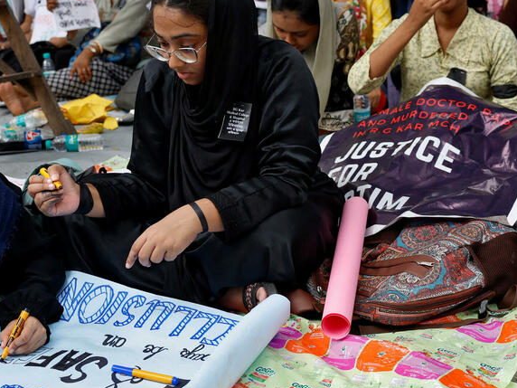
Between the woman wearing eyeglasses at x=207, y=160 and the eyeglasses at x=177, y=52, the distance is 0.3 meters.
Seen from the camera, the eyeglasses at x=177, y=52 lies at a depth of 2.3 meters.
